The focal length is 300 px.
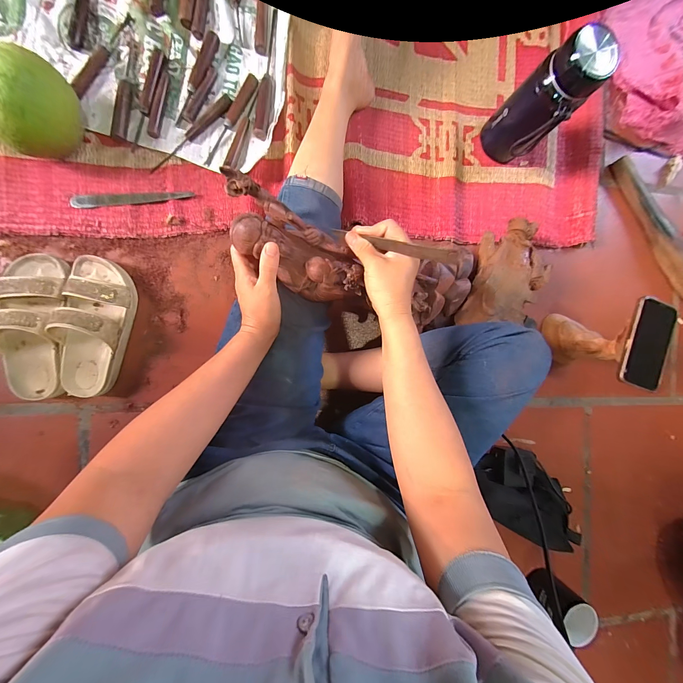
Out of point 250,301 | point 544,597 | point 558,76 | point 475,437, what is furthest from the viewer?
point 544,597

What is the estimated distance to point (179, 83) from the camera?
20.90 inches

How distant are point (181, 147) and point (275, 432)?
0.527 meters

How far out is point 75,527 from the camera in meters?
0.208

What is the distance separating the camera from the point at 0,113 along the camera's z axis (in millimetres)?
399

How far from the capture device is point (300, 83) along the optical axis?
56.4 cm

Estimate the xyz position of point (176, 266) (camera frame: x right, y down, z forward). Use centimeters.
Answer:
(-29.9, -13.6, 54.0)

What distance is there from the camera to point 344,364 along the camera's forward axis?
0.515m

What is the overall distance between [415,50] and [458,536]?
33.08 inches

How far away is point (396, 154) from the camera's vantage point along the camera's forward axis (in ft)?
1.976

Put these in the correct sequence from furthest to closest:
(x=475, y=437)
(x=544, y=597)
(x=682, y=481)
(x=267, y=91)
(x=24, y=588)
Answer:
(x=682, y=481)
(x=544, y=597)
(x=267, y=91)
(x=475, y=437)
(x=24, y=588)

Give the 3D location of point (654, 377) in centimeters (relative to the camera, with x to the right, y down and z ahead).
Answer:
(52.9, 6.1, 50.3)

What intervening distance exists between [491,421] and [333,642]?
1.042 feet

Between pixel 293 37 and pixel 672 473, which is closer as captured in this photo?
pixel 293 37

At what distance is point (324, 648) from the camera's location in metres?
0.175

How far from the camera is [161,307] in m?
0.535

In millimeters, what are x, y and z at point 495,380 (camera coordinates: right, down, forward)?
(208, 53, 403)

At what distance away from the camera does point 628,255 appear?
712 mm

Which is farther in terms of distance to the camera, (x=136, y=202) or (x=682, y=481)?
(x=682, y=481)

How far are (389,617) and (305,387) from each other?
27.1cm

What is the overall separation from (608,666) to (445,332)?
90.8 cm

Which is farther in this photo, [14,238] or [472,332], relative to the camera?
[14,238]

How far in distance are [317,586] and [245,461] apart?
0.548 ft
